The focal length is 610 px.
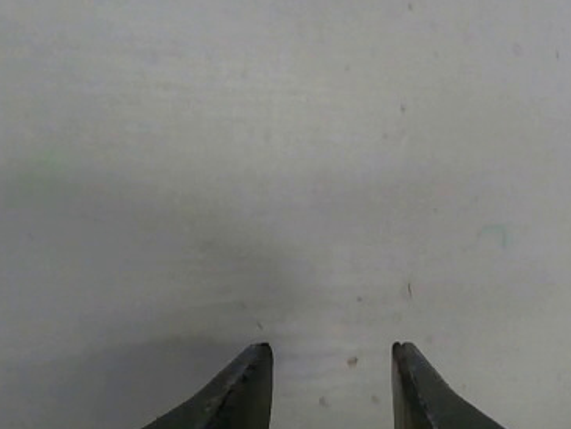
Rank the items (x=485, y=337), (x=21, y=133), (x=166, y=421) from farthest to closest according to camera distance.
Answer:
(x=485, y=337) → (x=21, y=133) → (x=166, y=421)

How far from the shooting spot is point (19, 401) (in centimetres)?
16.2

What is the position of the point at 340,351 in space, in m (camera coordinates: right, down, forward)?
(0.017, 0.043, 0.187)

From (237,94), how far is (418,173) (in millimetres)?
61

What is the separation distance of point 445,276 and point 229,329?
2.86 inches

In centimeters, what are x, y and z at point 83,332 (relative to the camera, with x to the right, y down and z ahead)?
(-5.2, 3.1, 16.5)

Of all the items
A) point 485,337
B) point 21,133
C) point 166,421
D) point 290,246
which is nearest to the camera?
point 166,421

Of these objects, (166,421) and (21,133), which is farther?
(21,133)

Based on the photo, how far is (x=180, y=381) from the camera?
173 mm

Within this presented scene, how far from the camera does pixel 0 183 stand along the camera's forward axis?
0.157 m

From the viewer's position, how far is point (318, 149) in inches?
7.10

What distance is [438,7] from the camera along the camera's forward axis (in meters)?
0.188

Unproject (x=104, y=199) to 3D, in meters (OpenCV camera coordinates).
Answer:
(-0.046, -0.004, 0.164)

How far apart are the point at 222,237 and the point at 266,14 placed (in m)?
0.062

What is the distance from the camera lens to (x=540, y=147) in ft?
0.670

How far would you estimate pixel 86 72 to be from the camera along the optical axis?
0.527 feet

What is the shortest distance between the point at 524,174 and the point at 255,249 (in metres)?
0.097

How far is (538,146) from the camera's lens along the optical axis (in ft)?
0.669

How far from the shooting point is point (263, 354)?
0.440 ft

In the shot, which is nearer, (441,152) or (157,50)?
(157,50)

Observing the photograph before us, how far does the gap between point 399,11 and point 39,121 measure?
105 mm

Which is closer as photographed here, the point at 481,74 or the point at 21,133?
the point at 21,133

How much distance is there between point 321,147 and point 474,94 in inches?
2.21
